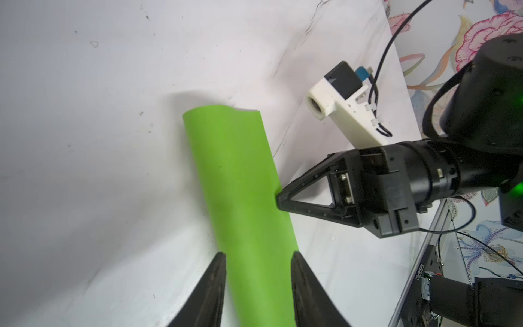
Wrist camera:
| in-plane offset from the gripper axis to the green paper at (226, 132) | Left: 3 centimetres; up: 4 centimetres |
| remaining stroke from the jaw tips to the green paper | 8 centimetres |
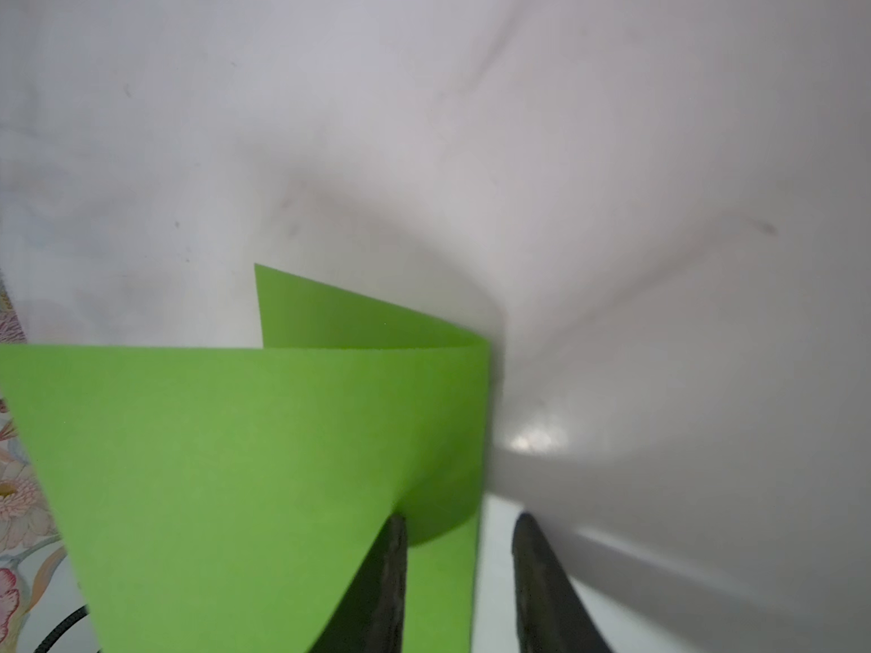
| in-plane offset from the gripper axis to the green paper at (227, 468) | Left: 5 centimetres; up: 2 centimetres |
